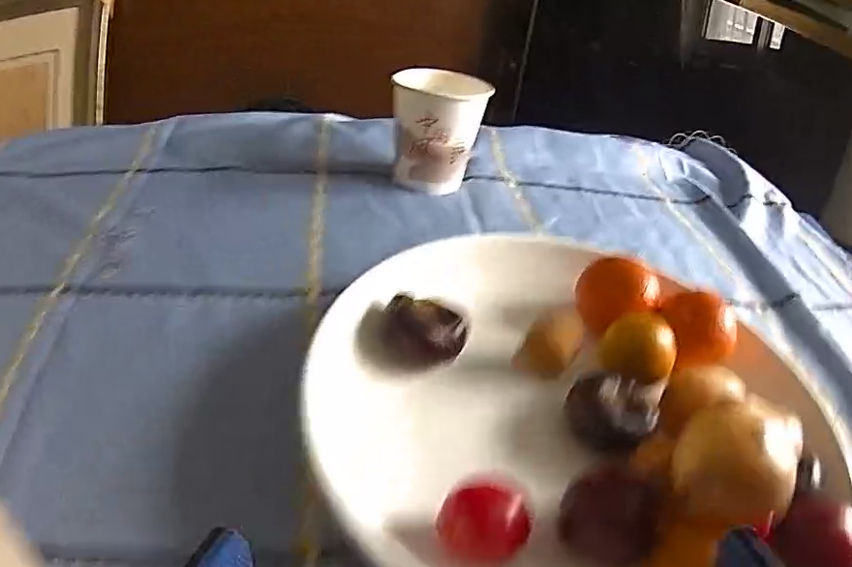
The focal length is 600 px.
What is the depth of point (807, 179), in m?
1.38
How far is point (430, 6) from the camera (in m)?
1.04
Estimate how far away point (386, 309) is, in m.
0.27
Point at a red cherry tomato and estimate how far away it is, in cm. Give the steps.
Position in the image: (485, 520)
Edge pixels: (441, 504), (524, 545)
Size in pixels = √((524 - 441)² + (545 - 504)²) = 93 px
True size ≈ 3.2 cm
Distance = focal length × true size / size in pixels = 600 × 3.2 / 93 = 20.6 cm
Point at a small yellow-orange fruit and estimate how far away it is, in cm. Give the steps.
Position in the image: (636, 346)
Edge pixels: (606, 330), (675, 361)
Size in pixels = √((675 - 606)² + (361 - 330)²) = 76 px
True size ≈ 3.8 cm
Distance = focal length × true size / size in pixels = 600 × 3.8 / 76 = 30.0 cm
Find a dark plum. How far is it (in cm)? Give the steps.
Position in the image: (608, 514)
Edge pixels: (597, 562), (620, 463)
Size in pixels = √((620 - 597)² + (562 - 463)²) = 102 px
True size ≈ 3.6 cm
Distance = focal length × true size / size in pixels = 600 × 3.6 / 102 = 21.2 cm
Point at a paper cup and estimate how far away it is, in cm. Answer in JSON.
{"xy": [441, 140], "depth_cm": 40.8}
